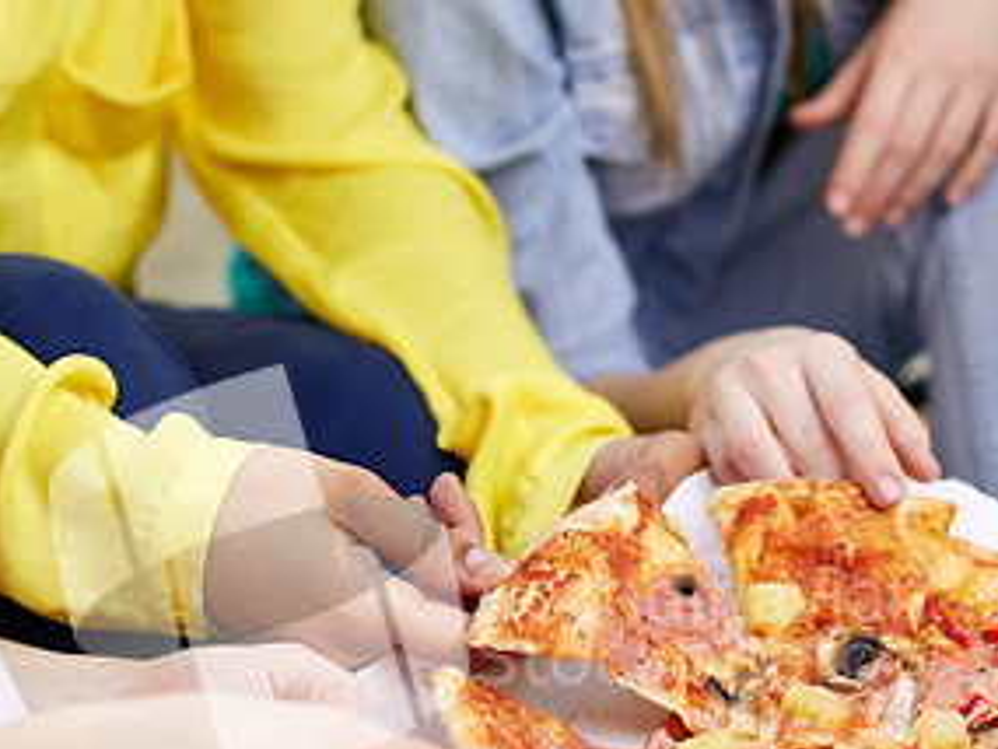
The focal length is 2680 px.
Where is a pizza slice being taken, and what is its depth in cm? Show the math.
Pixel: (628, 610)
Opposite edges: (523, 558), (761, 673)
Size in the image = √((761 − 523)² + (673 − 558)²) = 264 px
Real size ≈ 10.5 cm
Depth = focal length × real size / size in the image = 2680 × 10.5 / 264 = 106.6 cm
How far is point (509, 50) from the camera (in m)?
1.448
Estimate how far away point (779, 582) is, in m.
1.117
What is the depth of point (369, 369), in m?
1.323
